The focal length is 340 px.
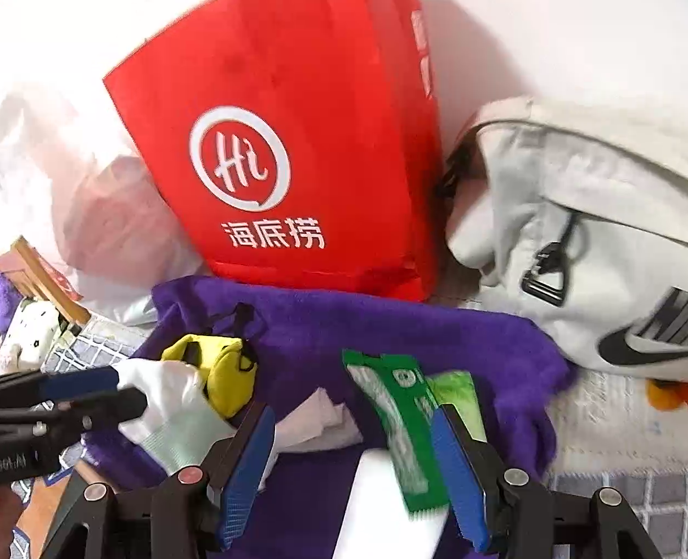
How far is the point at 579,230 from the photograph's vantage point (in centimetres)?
16.3

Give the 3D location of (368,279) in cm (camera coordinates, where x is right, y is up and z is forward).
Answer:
(1.9, 0.0, 25.7)

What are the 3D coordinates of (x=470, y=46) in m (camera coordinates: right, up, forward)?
(0.097, 0.192, 0.212)

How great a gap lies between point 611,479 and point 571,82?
296 millimetres

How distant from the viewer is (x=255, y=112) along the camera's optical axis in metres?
0.19

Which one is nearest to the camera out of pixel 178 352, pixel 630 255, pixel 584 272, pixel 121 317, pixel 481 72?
pixel 630 255

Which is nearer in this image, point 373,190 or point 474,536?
point 474,536

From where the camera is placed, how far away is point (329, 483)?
0.19 metres

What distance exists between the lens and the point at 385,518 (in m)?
0.13

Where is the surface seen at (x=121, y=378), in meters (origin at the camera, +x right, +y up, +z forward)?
(-0.182, -0.073, 0.223)

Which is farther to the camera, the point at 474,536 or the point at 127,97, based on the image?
the point at 127,97

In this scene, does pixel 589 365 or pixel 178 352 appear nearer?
pixel 589 365

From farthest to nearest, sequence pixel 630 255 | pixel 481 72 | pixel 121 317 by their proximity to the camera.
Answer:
1. pixel 121 317
2. pixel 481 72
3. pixel 630 255

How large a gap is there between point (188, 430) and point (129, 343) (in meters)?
0.20

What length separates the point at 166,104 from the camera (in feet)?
0.65

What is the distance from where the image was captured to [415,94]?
19.2cm

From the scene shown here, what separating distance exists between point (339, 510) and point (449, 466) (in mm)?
128

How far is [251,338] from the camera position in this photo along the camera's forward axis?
295 millimetres

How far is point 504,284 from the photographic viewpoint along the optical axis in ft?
0.72

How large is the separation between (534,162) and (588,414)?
174mm

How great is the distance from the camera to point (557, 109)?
14.3 cm

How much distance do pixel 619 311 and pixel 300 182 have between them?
21.9 centimetres

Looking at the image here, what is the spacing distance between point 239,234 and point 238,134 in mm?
94
